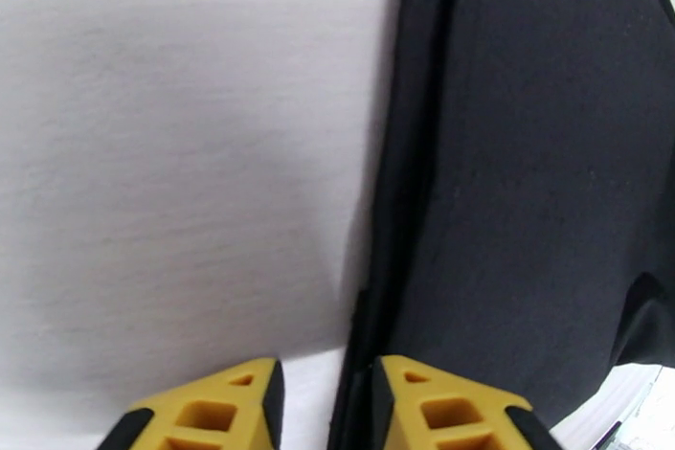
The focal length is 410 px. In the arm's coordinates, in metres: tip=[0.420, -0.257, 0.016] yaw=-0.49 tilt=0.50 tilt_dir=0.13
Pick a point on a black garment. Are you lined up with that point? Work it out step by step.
Black garment: at (532, 188)
Where the gripper would land: (315, 371)
Offset right in the picture ≈ 0.065 m
Offset up in the picture ≈ 0.045 m
Picture right, in the arm's axes = (cos(yaw), sin(yaw)) = (cos(-0.49), sin(-0.49)) = (0.882, -0.471)
Picture up, in the arm's axes = (-sin(yaw), cos(yaw)) = (0.471, 0.882)
Move = offset right × picture right + offset up × picture up = 0.065 × (0.882, -0.471) + 0.045 × (0.471, 0.882) = (0.079, 0.009) m
Target = tip + move = (0.420, -0.257) + (0.079, 0.009) = (0.499, -0.248) m
Distance to move = √(0.079² + 0.009²) = 0.080 m
Lined up (within 0.02 m)? 0.080 ≥ 0.02, so no
